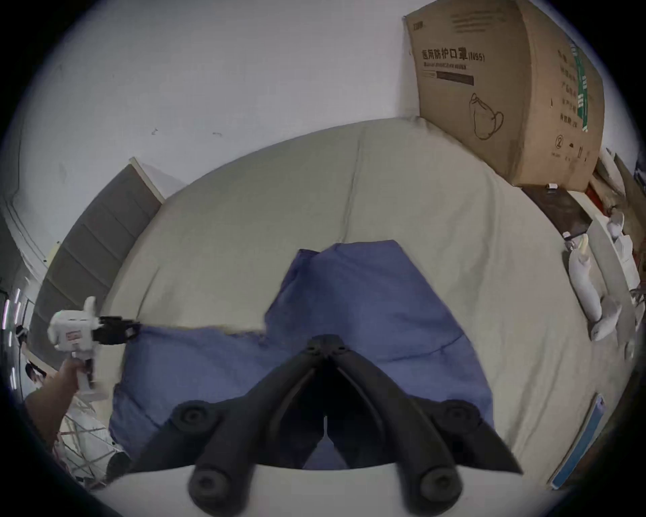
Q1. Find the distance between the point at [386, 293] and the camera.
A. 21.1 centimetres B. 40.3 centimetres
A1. A

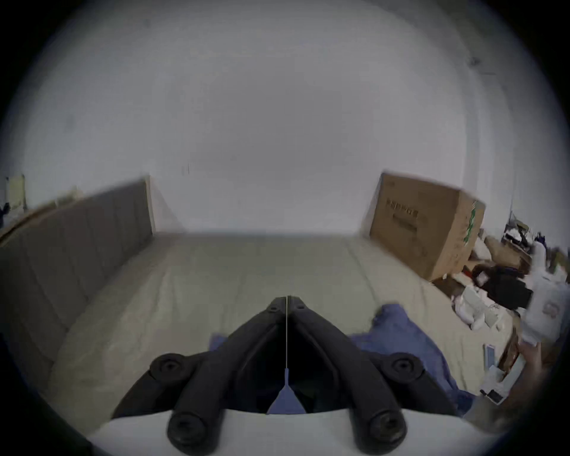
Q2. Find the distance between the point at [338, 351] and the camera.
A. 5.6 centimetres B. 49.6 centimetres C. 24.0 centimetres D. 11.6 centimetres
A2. A

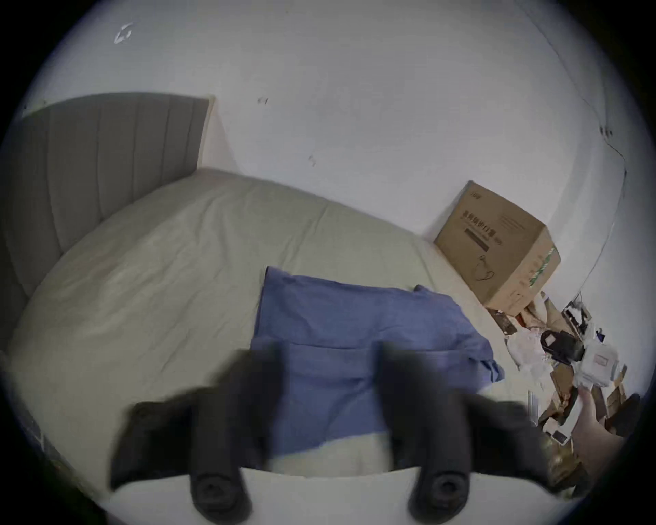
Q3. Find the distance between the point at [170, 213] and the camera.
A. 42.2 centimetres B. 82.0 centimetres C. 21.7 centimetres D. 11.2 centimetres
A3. A

